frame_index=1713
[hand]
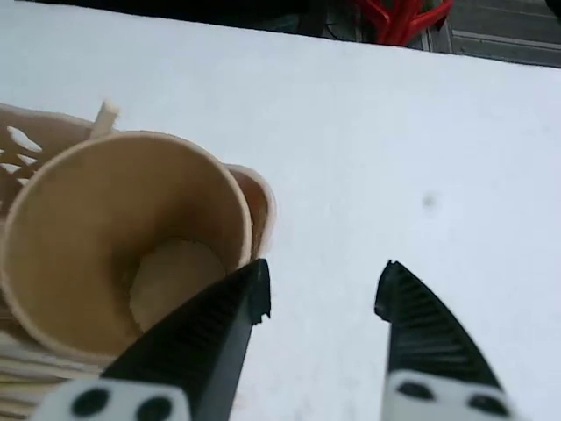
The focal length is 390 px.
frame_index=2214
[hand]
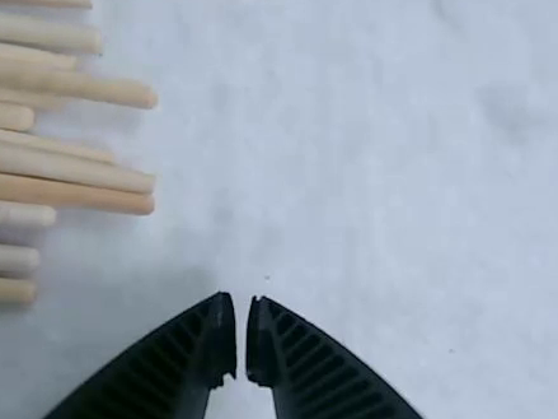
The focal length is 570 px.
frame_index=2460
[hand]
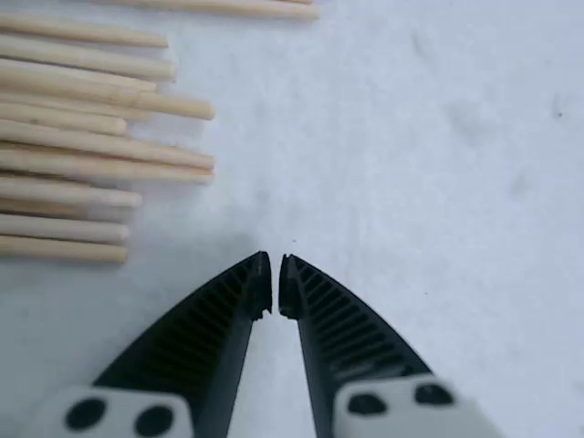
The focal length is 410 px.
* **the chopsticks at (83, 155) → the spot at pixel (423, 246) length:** 127 millimeters.
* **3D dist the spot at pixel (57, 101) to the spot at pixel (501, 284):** 179 millimeters.
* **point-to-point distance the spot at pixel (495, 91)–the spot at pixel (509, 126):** 16 millimeters.
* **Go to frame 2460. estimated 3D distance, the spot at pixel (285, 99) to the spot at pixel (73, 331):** 107 millimeters.
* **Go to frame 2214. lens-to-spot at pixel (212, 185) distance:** 165 millimeters.
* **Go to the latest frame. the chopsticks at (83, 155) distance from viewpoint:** 132 millimeters.
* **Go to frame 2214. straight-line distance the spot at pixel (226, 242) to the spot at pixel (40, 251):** 50 millimeters.
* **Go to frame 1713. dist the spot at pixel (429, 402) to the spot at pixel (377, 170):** 269 millimeters.
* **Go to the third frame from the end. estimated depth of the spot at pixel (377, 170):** 329 millimeters.
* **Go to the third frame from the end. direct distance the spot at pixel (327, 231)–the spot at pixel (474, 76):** 216 millimeters.
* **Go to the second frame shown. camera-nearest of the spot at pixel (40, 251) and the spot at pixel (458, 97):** The spot at pixel (40, 251).
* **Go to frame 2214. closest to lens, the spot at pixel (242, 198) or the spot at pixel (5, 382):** The spot at pixel (5, 382).
